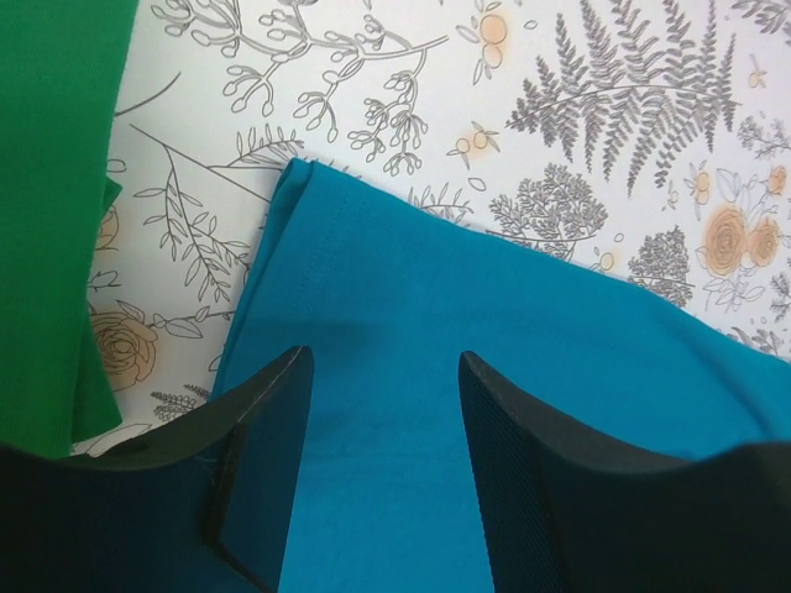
Operator: Determine the axial distance between the fingertips and the teal cloth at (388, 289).
Robot: 40 mm
Operator: How far left or right of the fingertips is the teal cloth?
Robot: Right 2 mm
